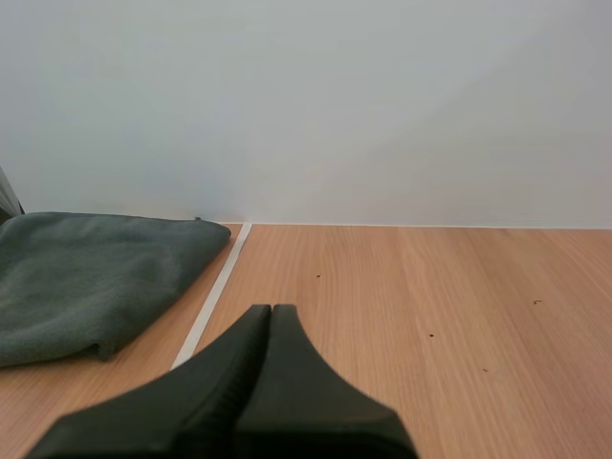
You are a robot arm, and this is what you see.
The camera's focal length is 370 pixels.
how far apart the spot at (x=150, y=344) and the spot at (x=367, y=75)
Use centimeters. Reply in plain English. Roughly 34.4 cm.
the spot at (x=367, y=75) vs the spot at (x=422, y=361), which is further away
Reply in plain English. The spot at (x=367, y=75), it's more distant.
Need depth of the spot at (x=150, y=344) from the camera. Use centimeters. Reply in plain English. 31.9 cm or so.
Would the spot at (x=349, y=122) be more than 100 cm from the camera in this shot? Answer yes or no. No.
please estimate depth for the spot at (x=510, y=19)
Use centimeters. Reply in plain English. 36.7 cm.
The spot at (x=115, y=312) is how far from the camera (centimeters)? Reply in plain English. About 31.4 cm.
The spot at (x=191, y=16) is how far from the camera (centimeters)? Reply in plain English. Estimated at 39.1 cm.
